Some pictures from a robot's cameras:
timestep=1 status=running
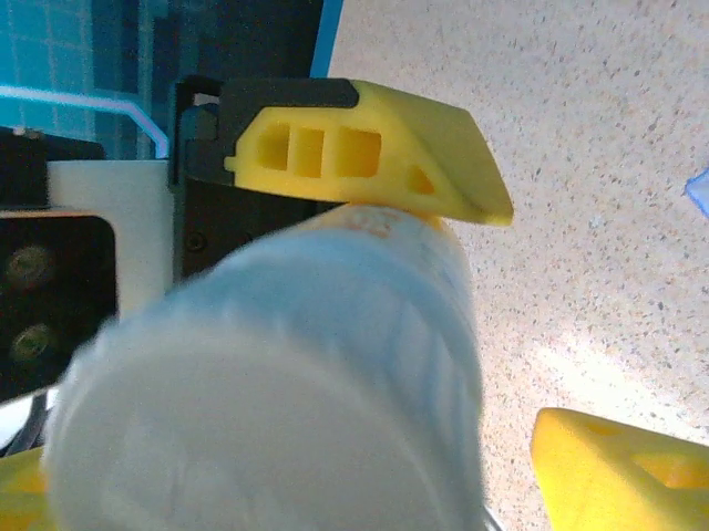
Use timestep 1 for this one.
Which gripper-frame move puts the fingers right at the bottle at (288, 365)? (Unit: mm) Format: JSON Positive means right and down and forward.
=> {"right_mm": -6, "down_mm": -51, "forward_mm": -41}
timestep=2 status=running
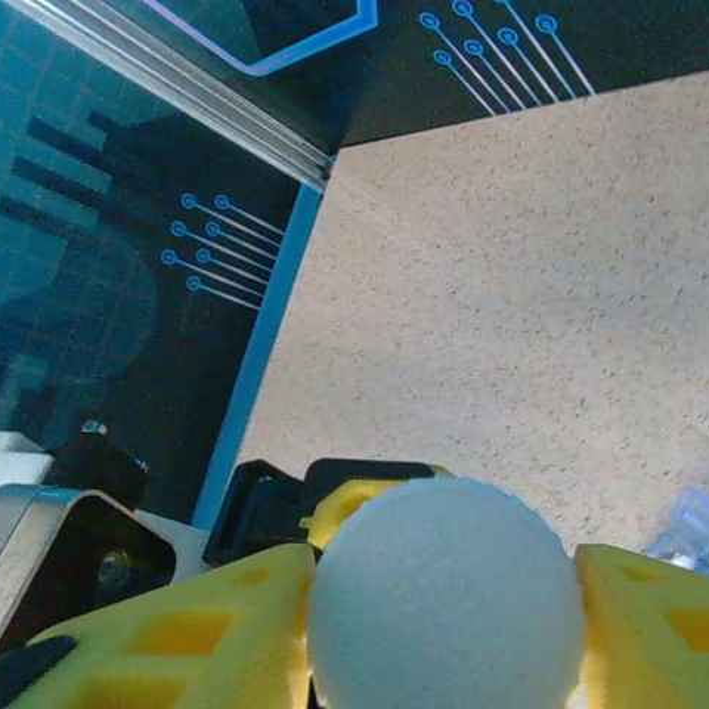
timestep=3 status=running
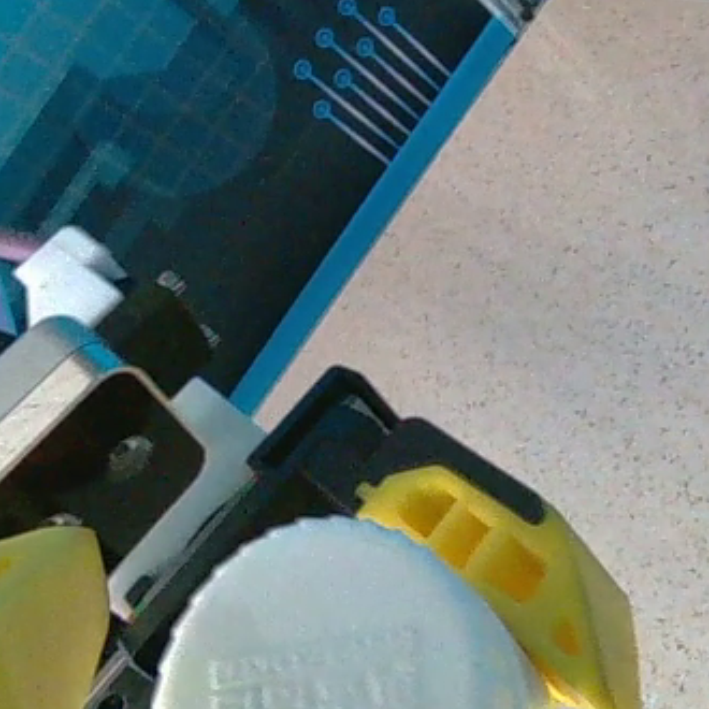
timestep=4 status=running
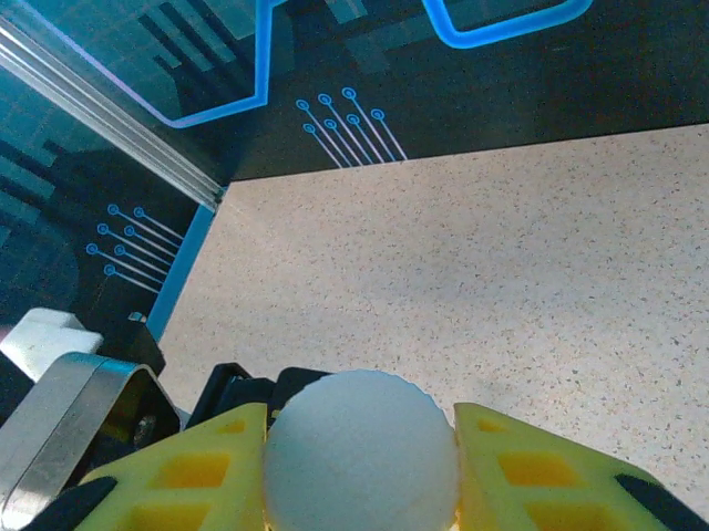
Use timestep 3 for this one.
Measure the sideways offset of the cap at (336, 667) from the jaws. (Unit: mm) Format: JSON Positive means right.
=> {"right_mm": -10}
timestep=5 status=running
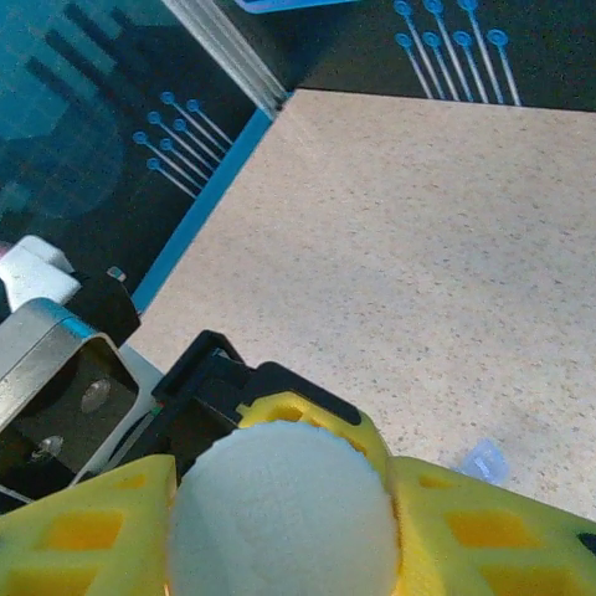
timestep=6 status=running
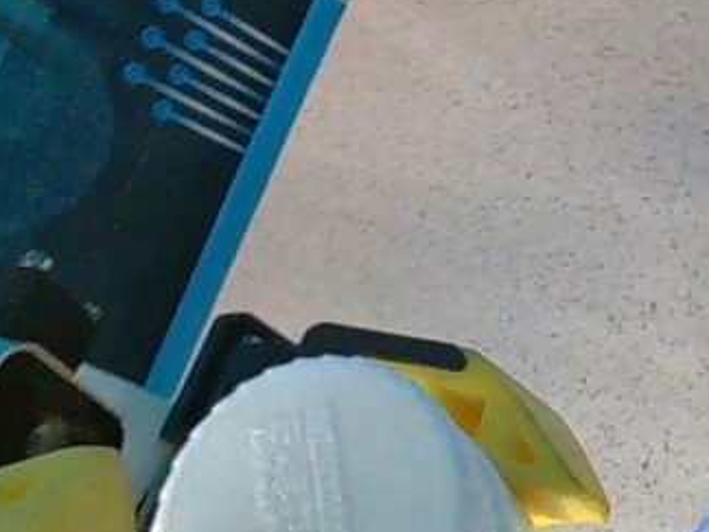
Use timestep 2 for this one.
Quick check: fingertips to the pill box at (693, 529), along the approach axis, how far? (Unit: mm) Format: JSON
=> {"result_mm": 183}
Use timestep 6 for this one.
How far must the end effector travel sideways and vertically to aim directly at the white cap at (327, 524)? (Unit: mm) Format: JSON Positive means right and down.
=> {"right_mm": -16, "down_mm": 8}
